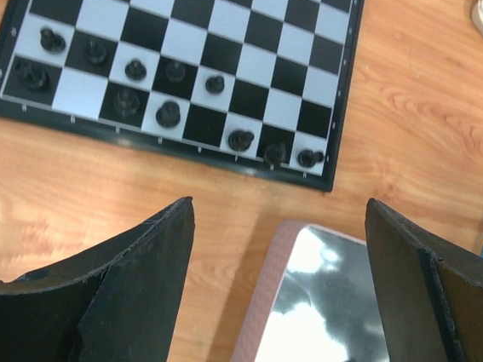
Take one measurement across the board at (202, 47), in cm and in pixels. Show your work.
Physical size: about 28.2 cm
Edge pixels: (4, 15), (350, 72)
Size in pixels = sqrt((350 - 4)^2 + (72 - 15)^2) = 351 px
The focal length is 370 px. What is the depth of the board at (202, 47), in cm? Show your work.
Depth = focal length * physical size / size in pixels = 370 * 28.2 / 351 = 29.7 cm
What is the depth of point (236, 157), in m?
0.311
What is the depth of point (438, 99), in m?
0.412
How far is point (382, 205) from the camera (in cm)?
13.3
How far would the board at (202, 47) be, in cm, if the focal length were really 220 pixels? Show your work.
Depth = focal length * physical size / size in pixels = 220 * 28.2 / 351 = 17.7 cm
